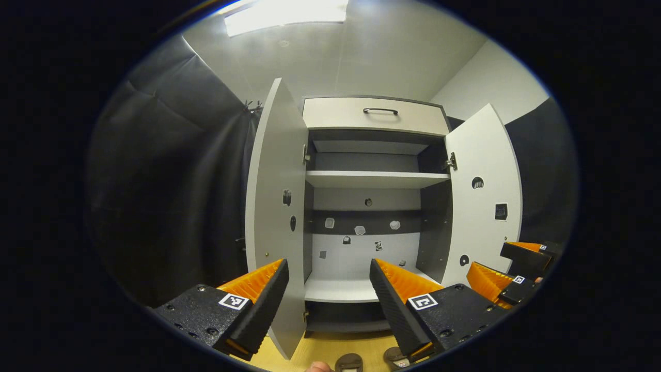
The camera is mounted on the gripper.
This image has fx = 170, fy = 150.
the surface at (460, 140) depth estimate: 35 centimetres
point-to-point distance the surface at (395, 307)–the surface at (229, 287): 11 centimetres
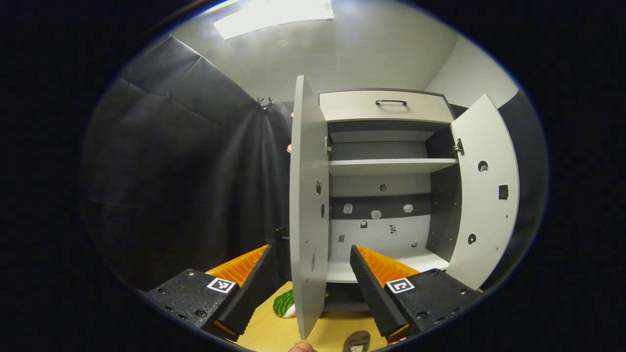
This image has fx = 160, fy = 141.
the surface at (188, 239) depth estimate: 35 centimetres
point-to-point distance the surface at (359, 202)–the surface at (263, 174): 56 centimetres
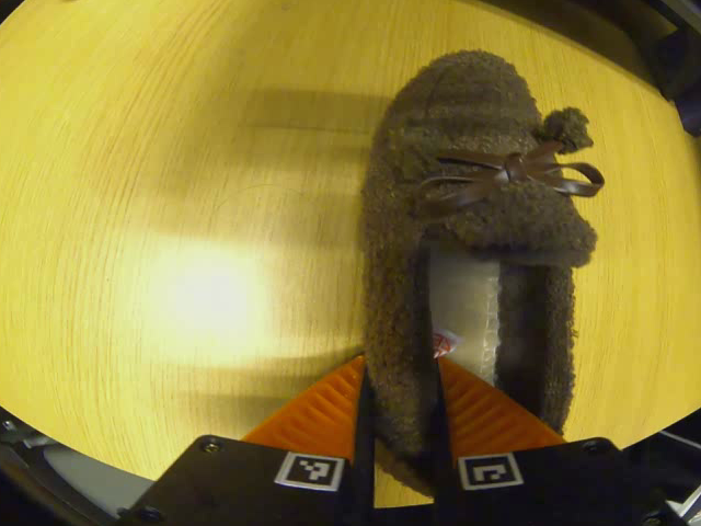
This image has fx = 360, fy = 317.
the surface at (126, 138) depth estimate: 16 centimetres
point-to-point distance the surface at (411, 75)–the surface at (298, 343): 19 centimetres
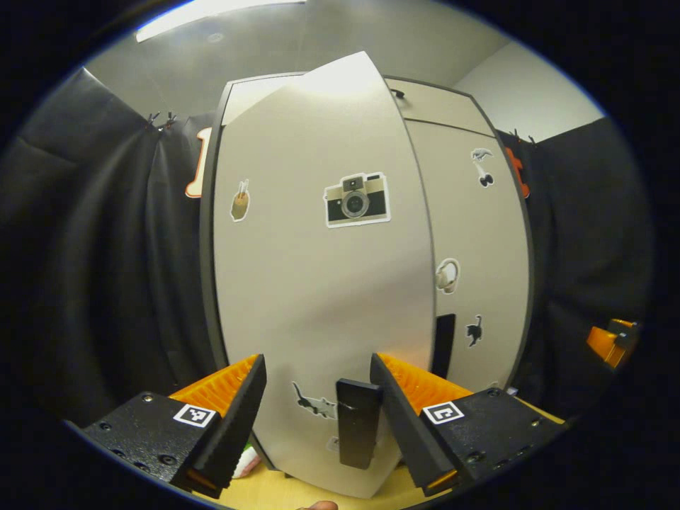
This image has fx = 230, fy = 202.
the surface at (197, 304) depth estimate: 59 centimetres
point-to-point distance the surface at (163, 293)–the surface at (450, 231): 77 centimetres
